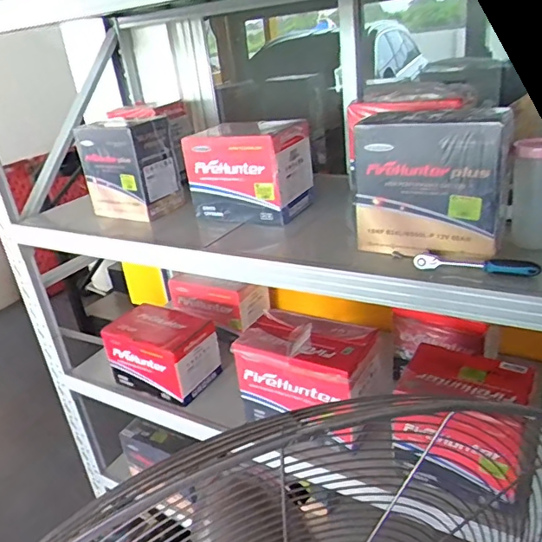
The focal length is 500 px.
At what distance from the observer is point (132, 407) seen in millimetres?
1453

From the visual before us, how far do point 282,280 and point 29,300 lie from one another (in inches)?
35.31

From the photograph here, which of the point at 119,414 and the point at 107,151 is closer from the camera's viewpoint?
the point at 107,151

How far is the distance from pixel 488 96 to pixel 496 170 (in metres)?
0.34

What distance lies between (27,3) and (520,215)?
4.072ft

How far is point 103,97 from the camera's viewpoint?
1.67 meters

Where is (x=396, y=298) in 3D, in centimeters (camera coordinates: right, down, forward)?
(21.3, 4.6, 84.2)

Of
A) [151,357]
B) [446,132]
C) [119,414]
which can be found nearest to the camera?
[446,132]

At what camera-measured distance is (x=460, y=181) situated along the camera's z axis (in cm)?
80.6

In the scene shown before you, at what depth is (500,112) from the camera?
2.596ft

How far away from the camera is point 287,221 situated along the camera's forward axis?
1105 millimetres

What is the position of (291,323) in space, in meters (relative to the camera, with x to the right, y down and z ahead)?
(0.051, 0.132, 1.255)

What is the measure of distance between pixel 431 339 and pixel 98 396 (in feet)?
3.27

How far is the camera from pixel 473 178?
79.7 centimetres

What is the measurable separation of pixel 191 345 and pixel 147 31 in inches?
38.94

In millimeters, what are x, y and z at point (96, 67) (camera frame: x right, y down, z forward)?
(-566, -659, 1619)

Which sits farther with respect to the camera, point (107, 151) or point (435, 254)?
point (107, 151)

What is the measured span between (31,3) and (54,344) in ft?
3.08

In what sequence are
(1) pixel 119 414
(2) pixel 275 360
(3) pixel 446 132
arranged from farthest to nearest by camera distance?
(1) pixel 119 414
(2) pixel 275 360
(3) pixel 446 132

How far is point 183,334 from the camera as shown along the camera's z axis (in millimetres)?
1399

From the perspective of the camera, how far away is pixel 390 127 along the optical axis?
83.6cm

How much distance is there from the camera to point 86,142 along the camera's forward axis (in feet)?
4.03
